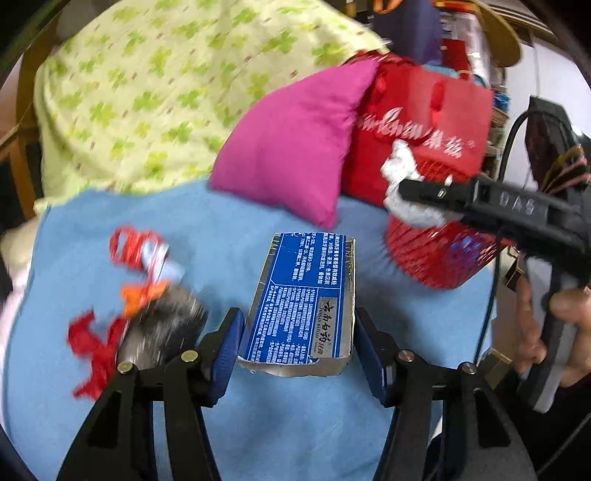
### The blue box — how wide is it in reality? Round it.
5 cm

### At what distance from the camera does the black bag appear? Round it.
17 cm

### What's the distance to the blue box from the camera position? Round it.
12 cm

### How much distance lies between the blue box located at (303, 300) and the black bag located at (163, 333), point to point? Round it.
14 cm

